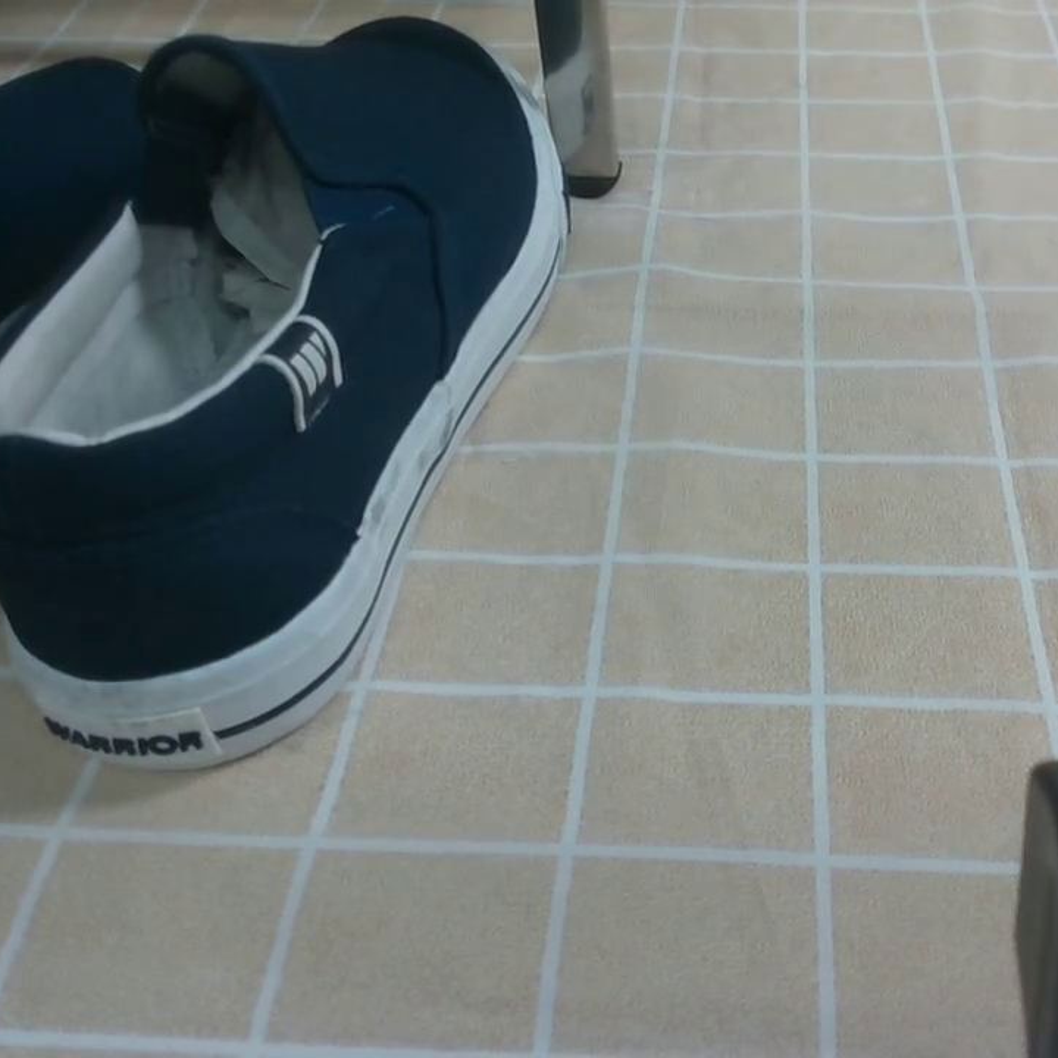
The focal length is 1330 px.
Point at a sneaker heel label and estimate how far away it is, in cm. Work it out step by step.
Pixel: (162, 736)
Opposite edges: (61, 740), (211, 733)
Span in pixels = sqrt((211 - 61)**2 + (740 - 733)**2) = 150 px
Actual span ~ 3.0 cm
Distance from the camera = focal length * actual span / span in pixels = 1330 * 3.0 / 150 = 26.6 cm
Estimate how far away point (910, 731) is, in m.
0.269
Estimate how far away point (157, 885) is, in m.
0.246
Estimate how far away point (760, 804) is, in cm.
25.7
